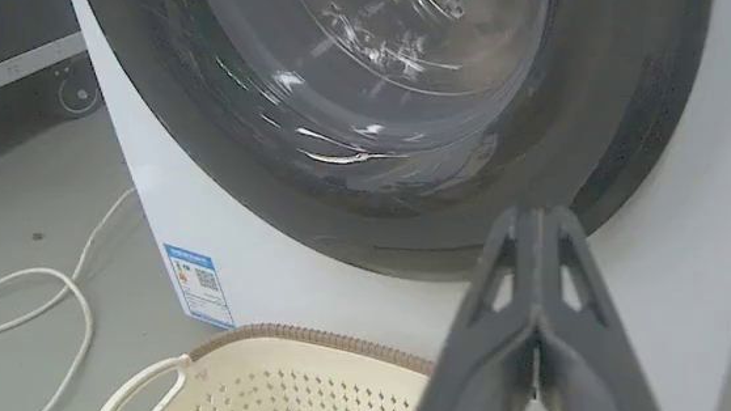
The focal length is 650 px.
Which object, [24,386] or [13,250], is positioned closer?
[24,386]

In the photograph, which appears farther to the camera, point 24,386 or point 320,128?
point 24,386

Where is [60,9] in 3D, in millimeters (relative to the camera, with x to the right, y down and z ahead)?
(-554, -365, 1328)

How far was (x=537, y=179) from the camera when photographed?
16.14 inches

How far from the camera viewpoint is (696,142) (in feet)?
1.226

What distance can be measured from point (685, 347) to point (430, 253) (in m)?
0.215

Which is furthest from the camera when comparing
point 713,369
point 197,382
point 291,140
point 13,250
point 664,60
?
point 13,250

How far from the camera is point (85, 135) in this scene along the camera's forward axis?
55.46 inches

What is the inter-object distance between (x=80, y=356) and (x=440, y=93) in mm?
587

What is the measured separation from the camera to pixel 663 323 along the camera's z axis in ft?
1.526

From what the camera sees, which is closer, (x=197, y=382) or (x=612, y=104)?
(x=612, y=104)

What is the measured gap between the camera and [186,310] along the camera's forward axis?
844mm

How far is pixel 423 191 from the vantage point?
1.575 ft

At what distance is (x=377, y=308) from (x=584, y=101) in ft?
1.123

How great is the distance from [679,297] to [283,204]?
333mm

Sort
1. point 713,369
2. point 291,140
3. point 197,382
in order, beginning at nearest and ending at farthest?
point 713,369, point 291,140, point 197,382

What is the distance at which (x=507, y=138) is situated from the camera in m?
0.416

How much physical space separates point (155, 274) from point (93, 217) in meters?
0.218

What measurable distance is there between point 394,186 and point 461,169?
62 millimetres

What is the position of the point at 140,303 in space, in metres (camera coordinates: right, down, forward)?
(-0.288, 0.128, 0.935)

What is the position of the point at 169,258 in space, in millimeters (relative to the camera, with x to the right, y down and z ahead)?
(-215, 59, 795)

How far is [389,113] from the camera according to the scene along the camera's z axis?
549mm

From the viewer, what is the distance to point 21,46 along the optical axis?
128.4 centimetres
